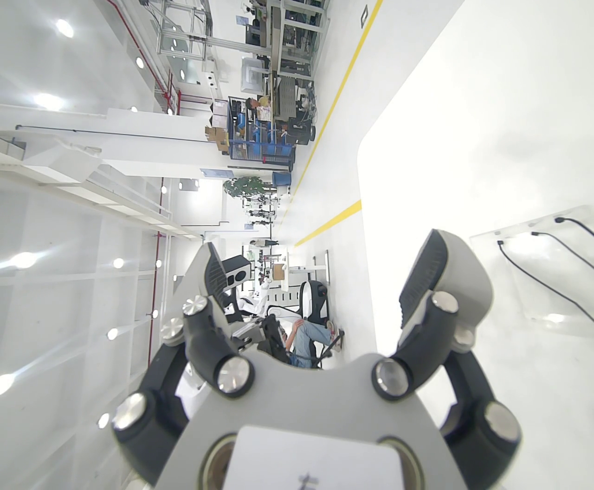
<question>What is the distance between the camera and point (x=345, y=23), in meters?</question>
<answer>Approximately 2.301 meters</answer>
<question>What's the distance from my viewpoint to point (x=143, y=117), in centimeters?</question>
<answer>Approximately 428.5 centimeters</answer>
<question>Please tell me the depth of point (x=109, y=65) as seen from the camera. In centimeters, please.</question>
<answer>Approximately 397.8 centimeters</answer>
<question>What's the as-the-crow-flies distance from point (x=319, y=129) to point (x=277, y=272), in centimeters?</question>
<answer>Approximately 234.1 centimeters</answer>
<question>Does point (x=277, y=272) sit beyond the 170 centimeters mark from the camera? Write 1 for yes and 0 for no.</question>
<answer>1</answer>
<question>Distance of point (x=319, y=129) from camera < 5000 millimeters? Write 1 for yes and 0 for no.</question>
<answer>1</answer>
